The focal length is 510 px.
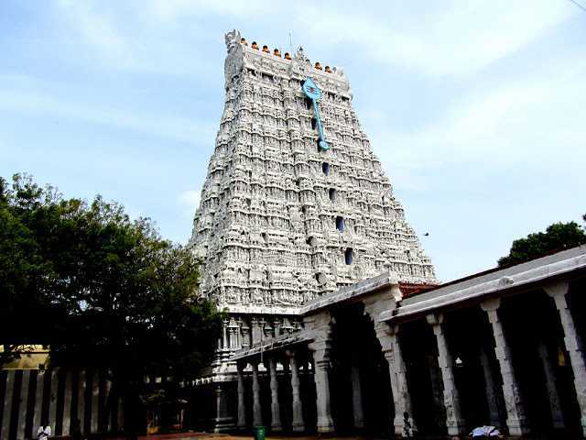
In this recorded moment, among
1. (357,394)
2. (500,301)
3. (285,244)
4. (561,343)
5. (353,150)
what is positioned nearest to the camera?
(500,301)

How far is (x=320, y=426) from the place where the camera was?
25.2m

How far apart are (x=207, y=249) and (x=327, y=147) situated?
1845 centimetres

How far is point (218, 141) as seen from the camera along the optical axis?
185 feet

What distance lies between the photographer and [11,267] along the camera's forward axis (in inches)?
1038

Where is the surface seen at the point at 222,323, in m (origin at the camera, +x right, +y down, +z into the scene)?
(-5.49, 8.07, 40.12)

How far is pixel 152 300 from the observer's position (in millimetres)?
32250

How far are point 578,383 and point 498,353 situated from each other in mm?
2905

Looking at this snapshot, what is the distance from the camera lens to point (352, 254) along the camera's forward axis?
176 ft

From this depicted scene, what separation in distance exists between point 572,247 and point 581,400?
15.3 ft

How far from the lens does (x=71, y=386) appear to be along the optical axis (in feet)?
120

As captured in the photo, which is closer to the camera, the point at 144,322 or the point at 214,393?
the point at 144,322

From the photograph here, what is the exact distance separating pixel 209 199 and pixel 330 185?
43.7ft

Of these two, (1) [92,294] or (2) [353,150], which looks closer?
(1) [92,294]

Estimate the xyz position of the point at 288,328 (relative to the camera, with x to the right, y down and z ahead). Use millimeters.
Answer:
(-368, 9686, 45719)

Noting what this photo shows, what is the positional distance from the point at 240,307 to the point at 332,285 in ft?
34.4

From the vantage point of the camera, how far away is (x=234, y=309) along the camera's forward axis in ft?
141

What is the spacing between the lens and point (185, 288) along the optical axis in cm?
3375

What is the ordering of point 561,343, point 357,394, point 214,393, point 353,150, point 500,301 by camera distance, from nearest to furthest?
1. point 500,301
2. point 561,343
3. point 357,394
4. point 214,393
5. point 353,150

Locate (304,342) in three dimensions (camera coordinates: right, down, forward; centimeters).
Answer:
(61, 649, 2720)

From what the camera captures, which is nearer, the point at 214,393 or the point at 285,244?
the point at 214,393

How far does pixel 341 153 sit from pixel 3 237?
4011 centimetres

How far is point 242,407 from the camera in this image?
120 ft
